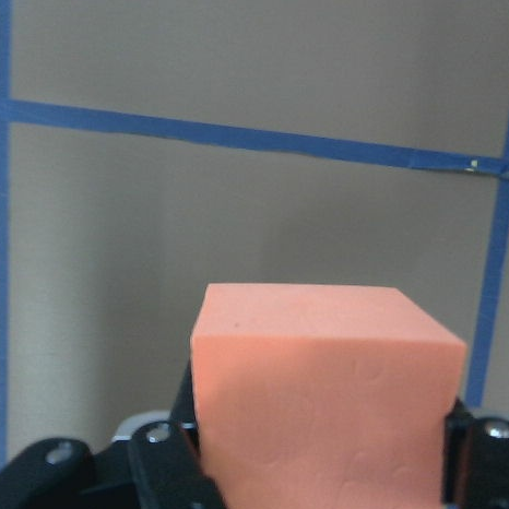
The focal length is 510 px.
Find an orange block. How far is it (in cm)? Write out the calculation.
Location: (324, 386)
Edge pixels: (196, 403), (452, 403)
Apparent size = 452 - 196 = 256 px
Actual size ≈ 5.8 cm
Distance = focal length · actual size / apparent size = 510 · 5.8 / 256 = 11.6 cm
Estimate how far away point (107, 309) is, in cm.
25.1
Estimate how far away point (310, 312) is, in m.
0.130
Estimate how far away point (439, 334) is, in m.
0.118
